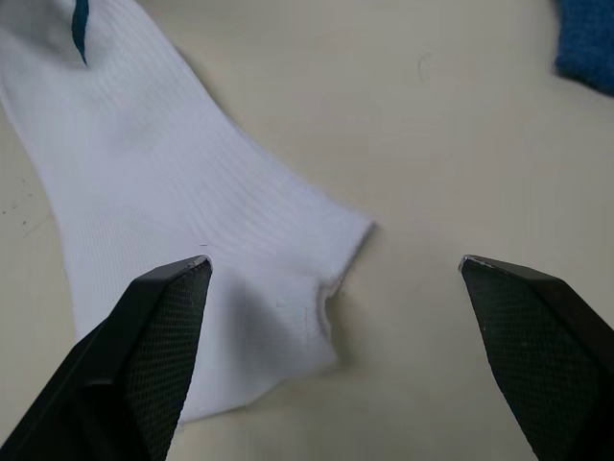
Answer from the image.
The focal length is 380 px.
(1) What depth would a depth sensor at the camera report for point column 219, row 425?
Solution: ~4.2 in
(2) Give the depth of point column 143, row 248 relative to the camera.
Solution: ~5.4 in
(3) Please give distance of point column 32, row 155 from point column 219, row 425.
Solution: ~5.6 in
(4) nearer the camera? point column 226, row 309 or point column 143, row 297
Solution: point column 143, row 297
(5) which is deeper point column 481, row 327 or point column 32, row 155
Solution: point column 32, row 155
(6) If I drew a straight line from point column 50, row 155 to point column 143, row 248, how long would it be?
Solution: ~2.7 in
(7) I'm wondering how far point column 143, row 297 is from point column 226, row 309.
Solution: ~2.1 in
